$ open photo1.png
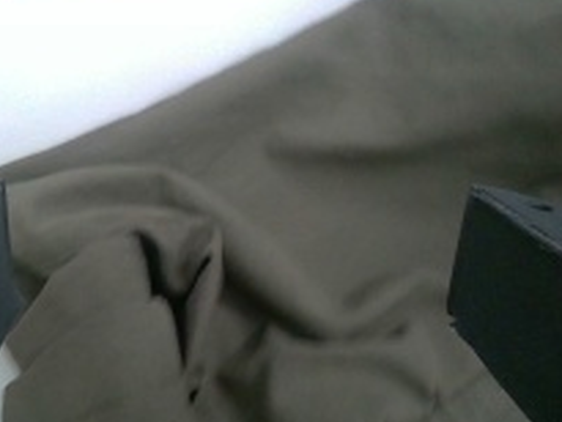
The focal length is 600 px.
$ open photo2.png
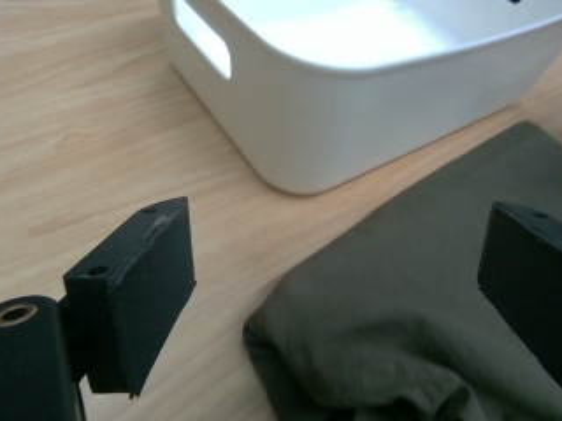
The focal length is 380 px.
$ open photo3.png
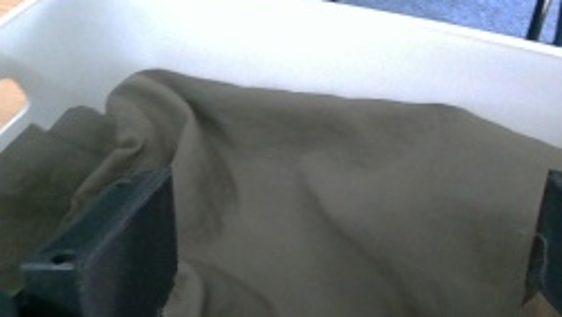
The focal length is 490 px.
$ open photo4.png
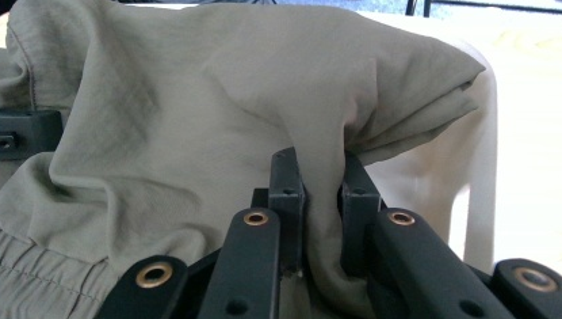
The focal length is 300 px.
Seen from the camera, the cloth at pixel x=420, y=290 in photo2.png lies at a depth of 18.4 cm.
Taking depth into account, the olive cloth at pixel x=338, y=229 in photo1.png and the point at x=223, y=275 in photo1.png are 5.7 cm apart.
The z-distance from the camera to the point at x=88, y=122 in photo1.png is 19.7 cm.
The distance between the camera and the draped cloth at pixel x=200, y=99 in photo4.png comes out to 15.7 cm.
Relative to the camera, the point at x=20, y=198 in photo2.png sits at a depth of 21.2 cm.
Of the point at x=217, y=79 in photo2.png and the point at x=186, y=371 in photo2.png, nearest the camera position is the point at x=186, y=371 in photo2.png.
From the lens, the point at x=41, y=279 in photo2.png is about 18.7 cm away.
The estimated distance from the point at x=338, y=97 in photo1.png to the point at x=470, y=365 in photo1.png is 10.7 cm.
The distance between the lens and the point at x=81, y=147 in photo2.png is 23.8 cm.
